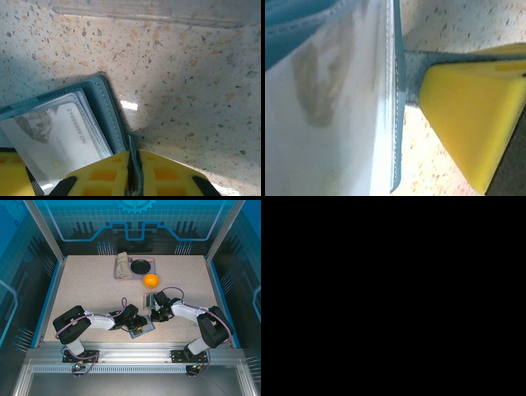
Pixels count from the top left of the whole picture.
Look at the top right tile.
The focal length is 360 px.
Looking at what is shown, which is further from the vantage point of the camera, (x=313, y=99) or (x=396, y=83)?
(x=396, y=83)

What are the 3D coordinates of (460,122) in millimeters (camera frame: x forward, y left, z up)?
(110, -19, -7)

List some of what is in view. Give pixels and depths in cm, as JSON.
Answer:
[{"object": "pale credit card", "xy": [319, 156], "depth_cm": 8.5}]

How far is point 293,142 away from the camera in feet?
0.242

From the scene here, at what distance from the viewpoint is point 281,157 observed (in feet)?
0.229

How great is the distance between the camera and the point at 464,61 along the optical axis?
12.2cm

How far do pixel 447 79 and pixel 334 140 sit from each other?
0.140ft

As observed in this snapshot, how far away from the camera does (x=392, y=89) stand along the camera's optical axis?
12.0 centimetres

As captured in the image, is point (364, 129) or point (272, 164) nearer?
point (272, 164)

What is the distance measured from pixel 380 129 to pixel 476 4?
8.1 cm

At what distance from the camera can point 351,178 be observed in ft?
0.347

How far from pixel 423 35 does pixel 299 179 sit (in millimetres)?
81

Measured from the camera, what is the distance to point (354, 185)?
11.0cm

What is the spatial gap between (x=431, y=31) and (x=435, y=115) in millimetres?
40

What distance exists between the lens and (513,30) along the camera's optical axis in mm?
223

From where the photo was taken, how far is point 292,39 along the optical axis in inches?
3.16

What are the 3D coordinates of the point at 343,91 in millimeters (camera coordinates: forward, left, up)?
(91, 13, 2)

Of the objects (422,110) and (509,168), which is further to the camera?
(422,110)
